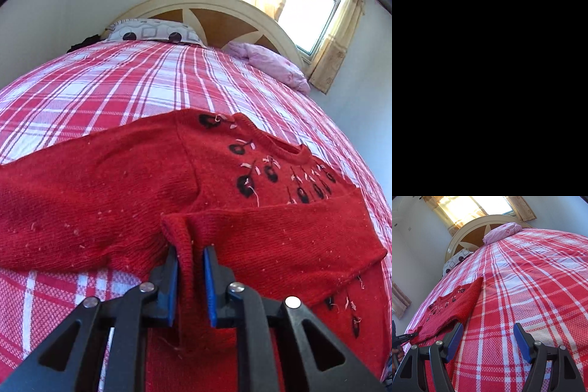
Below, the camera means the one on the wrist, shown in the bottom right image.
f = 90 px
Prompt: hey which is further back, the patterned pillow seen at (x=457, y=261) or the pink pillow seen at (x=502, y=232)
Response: The patterned pillow.

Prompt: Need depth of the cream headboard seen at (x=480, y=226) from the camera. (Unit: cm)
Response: 130.4 cm.

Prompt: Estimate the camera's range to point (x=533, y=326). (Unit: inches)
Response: 4.2 in.

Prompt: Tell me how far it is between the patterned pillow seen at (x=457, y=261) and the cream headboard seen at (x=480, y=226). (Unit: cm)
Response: 76.9 cm.

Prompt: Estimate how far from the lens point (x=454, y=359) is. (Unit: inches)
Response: 4.8 in.

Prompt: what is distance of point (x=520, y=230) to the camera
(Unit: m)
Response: 0.962 m.

